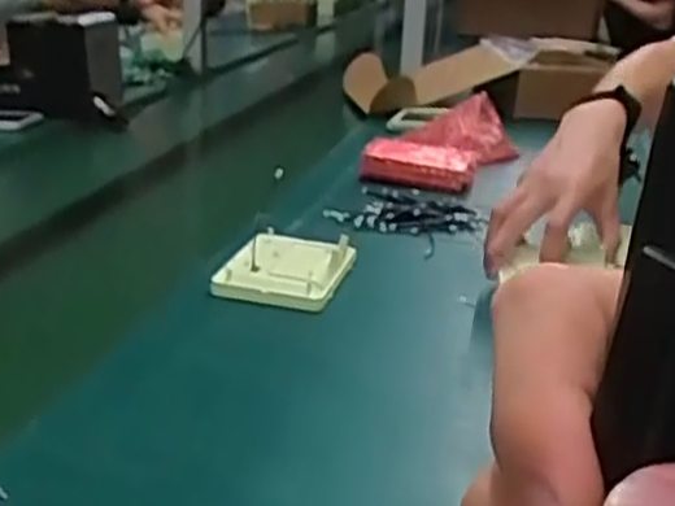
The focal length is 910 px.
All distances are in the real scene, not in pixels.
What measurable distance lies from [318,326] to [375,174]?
1.380ft

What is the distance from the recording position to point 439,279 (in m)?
0.84

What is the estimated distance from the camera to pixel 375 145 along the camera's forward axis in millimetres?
1110

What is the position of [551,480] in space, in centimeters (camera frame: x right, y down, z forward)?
(3.3, 3.5, 14.2)

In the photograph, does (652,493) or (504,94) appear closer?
(652,493)

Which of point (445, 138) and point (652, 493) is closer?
point (652, 493)

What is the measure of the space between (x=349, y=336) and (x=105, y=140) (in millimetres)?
820

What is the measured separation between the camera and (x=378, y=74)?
1.62m

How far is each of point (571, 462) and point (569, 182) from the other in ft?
2.24

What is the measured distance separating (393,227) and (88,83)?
615mm

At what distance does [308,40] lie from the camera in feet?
9.51

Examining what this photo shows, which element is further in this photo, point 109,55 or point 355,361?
point 109,55

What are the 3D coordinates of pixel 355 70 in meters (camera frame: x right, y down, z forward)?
(0.031, -0.327, 1.636)

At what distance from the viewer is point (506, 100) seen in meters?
1.69

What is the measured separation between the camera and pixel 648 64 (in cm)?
99.5

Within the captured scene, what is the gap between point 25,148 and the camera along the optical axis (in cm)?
135.8

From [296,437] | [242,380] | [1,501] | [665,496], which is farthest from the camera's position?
[242,380]

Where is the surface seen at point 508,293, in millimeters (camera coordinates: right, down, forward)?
(31, 7, 165)

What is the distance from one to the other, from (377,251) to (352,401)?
30.9 cm

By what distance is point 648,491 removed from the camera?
0.435ft

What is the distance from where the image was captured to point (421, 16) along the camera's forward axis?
174.0 cm

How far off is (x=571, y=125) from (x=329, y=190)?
37.0 cm

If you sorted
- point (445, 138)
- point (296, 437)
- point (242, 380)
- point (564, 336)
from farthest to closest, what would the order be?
point (445, 138), point (242, 380), point (296, 437), point (564, 336)
